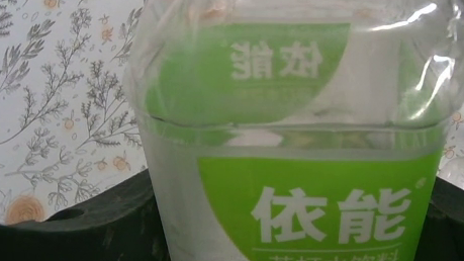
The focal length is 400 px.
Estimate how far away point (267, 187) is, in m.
0.07
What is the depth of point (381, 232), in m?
0.07
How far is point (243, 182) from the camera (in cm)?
6.9
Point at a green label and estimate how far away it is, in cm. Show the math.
Pixel: (329, 229)
Opposite edges: (228, 235), (420, 231)
Size in the image = sqrt((420 - 228)**2 + (235 - 231)**2) = 192 px
Actual size ~ 3.7 cm
Distance from the camera = focal length * actual size / size in the image = 400 * 3.7 / 192 = 7.7 cm
